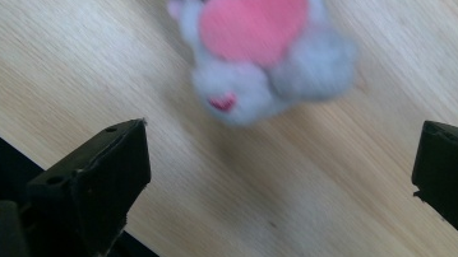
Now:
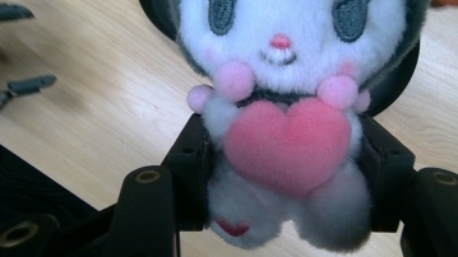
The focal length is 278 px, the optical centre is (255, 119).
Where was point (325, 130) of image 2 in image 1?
moved
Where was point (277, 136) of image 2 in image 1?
moved
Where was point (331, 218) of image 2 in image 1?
moved
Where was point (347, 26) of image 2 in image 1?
out of view
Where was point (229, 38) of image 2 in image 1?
out of view
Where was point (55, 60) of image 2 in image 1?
out of view
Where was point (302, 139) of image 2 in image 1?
moved
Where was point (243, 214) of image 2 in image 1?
moved
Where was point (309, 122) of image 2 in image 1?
moved
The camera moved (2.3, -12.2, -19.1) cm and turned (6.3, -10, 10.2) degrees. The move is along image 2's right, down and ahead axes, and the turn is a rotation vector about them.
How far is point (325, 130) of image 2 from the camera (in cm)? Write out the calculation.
Match in image 1: it moved, so can't triangulate
Depth ≈ 7.2 cm
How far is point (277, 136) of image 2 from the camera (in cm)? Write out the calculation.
Match in image 1: it moved, so can't triangulate
Depth ≈ 7.2 cm
